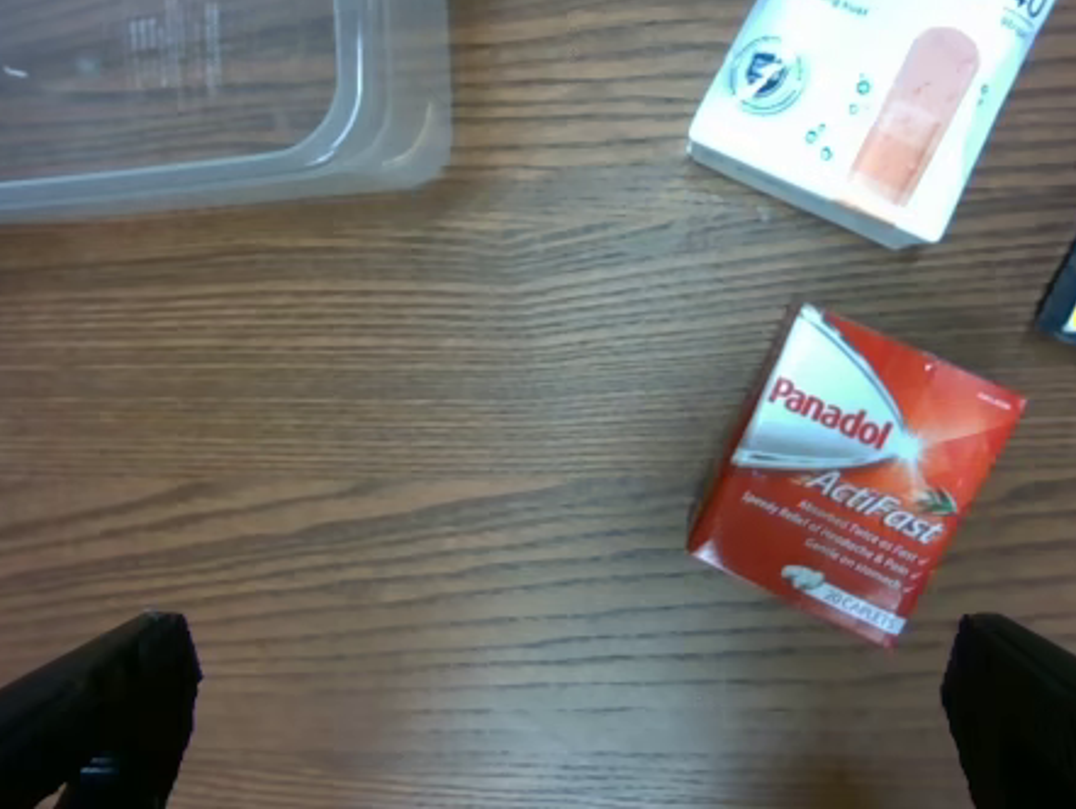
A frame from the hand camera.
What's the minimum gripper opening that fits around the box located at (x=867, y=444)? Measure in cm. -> Looks like 6.8cm.
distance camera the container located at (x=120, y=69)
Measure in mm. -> It's roughly 308mm from the lens.
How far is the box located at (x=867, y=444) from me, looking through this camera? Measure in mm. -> 237mm, roughly.
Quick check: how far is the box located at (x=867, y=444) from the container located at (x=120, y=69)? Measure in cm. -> Looks like 30.9cm.
